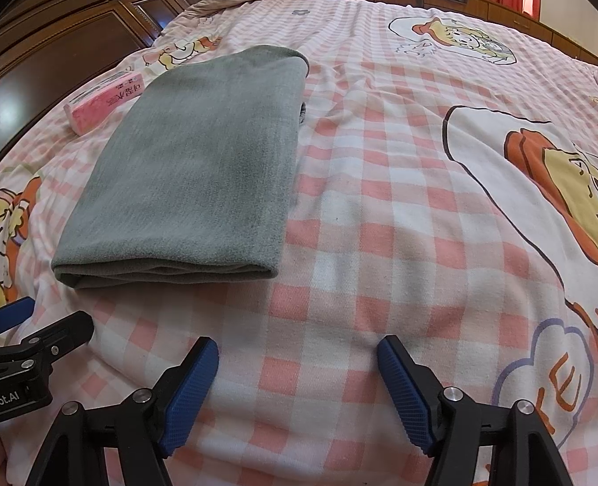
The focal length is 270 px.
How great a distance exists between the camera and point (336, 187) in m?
0.146

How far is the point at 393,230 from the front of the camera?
0.398 ft

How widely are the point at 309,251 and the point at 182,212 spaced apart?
0.198 feet

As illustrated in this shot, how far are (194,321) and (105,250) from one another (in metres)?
0.055

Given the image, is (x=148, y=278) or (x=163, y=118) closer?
(x=148, y=278)

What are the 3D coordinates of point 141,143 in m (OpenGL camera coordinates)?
(-0.111, 0.074, -0.162)

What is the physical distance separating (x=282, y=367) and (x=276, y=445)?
37 mm

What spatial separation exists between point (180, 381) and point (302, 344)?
0.167ft

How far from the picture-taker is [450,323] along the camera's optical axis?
0.100m

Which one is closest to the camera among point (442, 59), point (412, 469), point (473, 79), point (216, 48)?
point (412, 469)

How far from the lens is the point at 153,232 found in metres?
0.104

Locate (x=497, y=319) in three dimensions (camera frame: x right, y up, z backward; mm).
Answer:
(89, -32, -95)

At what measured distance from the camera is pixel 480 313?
9.7 cm

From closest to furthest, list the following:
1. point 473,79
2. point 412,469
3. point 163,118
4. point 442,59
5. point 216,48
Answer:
point 412,469 < point 163,118 < point 473,79 < point 442,59 < point 216,48

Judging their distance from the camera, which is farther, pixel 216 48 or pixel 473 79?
pixel 216 48

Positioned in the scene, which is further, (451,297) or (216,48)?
(216,48)

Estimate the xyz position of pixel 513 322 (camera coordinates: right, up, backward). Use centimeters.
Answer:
(9.9, -3.3, -9.2)

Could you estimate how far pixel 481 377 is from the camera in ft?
0.285

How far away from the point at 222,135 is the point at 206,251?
3.07 inches

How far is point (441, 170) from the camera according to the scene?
0.487 ft

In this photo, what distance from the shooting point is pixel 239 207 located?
10.5cm

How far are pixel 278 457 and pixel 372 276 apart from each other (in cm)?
9.1

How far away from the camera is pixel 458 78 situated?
26.2 cm
